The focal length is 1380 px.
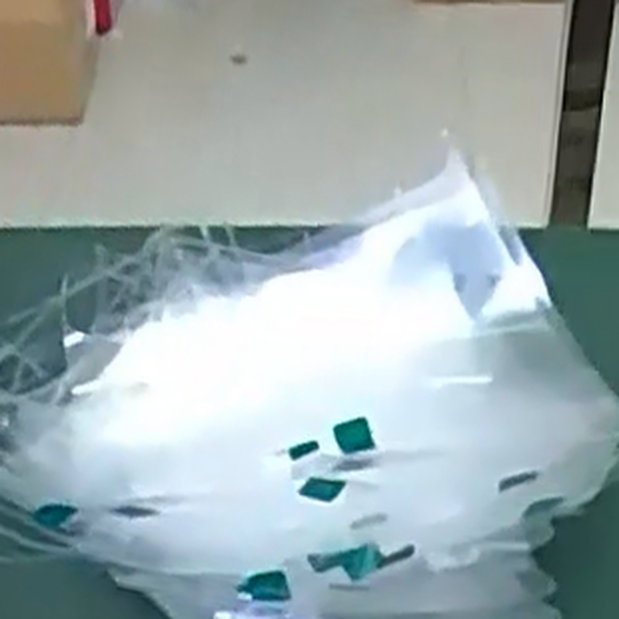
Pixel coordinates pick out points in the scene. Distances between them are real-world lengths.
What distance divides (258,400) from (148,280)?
0.054m

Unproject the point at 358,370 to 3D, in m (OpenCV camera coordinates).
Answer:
(0.013, 0.016, 0.355)

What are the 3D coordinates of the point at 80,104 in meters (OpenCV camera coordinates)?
(-0.332, -0.297, 2.052)

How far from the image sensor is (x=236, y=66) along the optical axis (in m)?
2.183

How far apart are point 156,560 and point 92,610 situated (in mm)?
21

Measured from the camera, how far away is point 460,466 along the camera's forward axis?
0.284m

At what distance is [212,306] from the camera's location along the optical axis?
1.267ft

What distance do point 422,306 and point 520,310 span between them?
0.028 meters

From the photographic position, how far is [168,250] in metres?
0.395

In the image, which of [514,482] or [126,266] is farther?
[126,266]

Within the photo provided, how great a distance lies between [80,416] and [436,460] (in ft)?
0.379

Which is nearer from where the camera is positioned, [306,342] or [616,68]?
[306,342]

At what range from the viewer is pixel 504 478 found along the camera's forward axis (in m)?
0.275

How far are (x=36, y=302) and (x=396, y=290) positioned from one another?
0.381 ft

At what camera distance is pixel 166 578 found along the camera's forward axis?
0.314 meters

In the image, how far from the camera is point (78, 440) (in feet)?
1.185

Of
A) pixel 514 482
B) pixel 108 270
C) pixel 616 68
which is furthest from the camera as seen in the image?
pixel 616 68

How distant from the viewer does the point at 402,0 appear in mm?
2515

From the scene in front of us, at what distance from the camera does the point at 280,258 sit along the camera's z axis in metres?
0.398

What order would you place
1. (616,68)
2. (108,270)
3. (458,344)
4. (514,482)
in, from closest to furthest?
(514,482)
(458,344)
(108,270)
(616,68)

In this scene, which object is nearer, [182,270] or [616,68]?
[182,270]

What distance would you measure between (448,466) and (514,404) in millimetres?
47

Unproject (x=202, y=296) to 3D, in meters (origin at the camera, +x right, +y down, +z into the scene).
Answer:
(-0.030, -0.003, 0.388)
